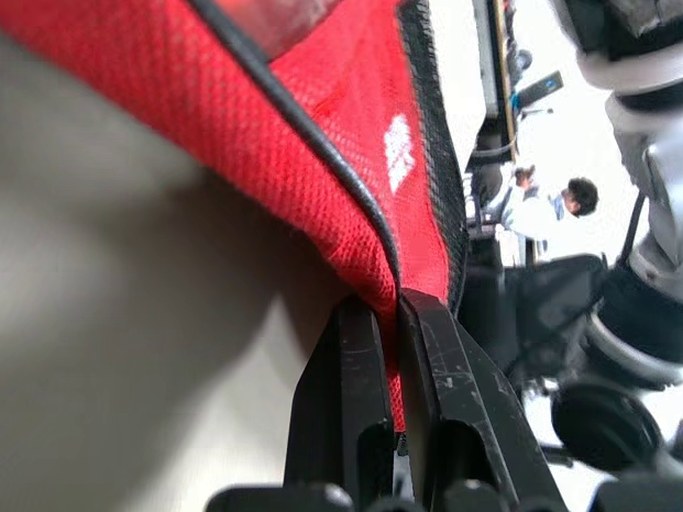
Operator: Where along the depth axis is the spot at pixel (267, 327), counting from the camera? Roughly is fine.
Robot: 0.11 m.
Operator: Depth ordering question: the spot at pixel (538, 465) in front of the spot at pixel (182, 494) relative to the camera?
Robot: Yes.
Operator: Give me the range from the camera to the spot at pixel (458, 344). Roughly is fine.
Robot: 0.07 m.
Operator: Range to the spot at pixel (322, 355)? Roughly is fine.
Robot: 0.07 m.
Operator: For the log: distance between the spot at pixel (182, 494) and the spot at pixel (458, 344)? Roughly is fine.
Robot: 0.07 m.
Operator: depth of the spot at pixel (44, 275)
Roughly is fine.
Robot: 0.07 m.
